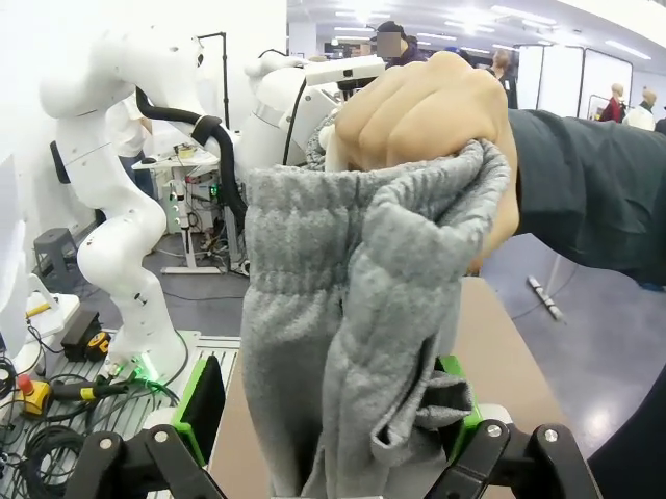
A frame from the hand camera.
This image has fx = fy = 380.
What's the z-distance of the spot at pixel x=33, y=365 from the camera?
27.7 in
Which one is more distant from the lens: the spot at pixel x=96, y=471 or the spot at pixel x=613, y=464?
the spot at pixel x=613, y=464
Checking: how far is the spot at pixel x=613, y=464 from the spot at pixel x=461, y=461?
22.4 in
